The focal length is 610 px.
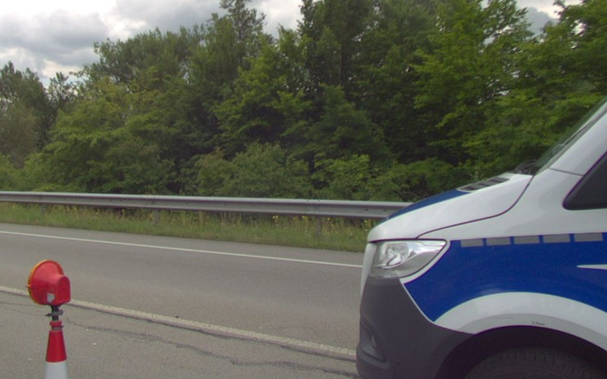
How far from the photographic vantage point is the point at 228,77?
22031 millimetres

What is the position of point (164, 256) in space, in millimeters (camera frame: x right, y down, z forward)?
(-2269, 1077, 9844)

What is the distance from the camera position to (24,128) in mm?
47939

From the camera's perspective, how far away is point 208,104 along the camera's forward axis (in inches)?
845

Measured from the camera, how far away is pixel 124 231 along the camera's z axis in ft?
42.6

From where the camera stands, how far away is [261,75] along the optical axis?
59.8ft

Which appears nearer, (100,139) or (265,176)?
(265,176)

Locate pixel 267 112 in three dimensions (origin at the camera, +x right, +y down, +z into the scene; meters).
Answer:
(-1.20, -2.46, 20.00)

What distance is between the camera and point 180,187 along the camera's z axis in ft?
73.2

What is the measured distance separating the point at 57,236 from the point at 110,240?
57.2 inches

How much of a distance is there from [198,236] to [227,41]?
37.3ft

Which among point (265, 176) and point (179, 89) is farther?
point (179, 89)

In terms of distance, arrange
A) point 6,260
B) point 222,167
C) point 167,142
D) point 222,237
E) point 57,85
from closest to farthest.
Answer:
point 6,260
point 222,237
point 222,167
point 167,142
point 57,85

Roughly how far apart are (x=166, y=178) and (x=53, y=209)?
359 cm

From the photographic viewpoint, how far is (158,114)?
21.8 meters

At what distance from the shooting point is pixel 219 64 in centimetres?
2106

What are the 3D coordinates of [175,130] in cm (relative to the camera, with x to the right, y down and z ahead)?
(-442, -199, 2079)

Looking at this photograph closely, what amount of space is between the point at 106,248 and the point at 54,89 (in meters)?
70.9

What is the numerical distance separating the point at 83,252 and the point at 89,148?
33.5ft

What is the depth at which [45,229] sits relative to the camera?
13.7 metres

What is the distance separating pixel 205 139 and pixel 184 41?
57.8 meters

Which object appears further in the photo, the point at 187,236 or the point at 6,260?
the point at 187,236

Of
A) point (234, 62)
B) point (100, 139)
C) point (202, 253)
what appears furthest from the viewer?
point (234, 62)
